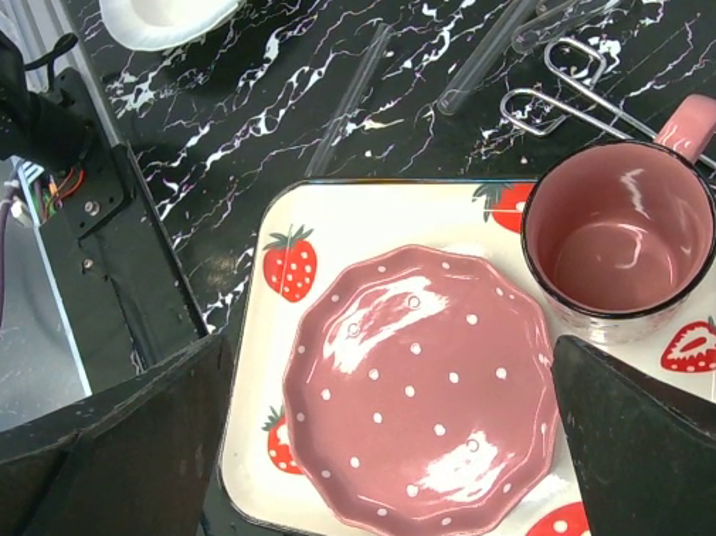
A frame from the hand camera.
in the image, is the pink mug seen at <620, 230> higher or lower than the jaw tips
higher
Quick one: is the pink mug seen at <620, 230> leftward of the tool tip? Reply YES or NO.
NO
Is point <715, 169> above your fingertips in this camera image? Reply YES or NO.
YES
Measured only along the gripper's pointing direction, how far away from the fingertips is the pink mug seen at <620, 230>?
6.8 in
